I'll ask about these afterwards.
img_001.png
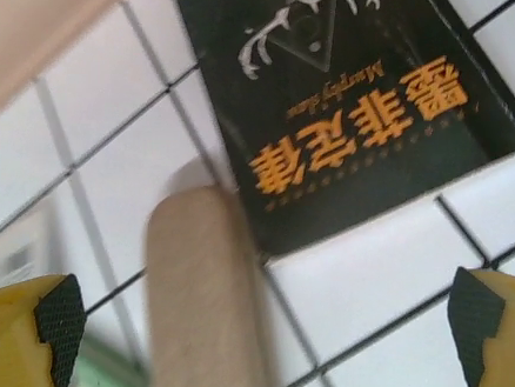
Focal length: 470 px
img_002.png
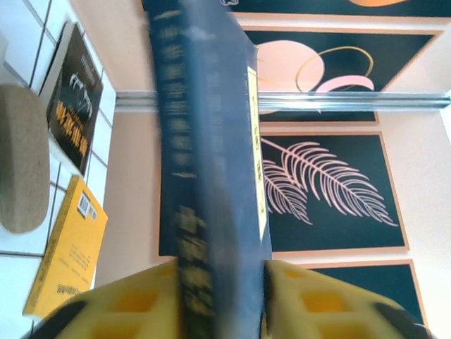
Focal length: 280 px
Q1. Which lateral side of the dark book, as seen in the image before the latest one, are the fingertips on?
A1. Left

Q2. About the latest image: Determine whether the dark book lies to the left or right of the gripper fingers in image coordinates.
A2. Left

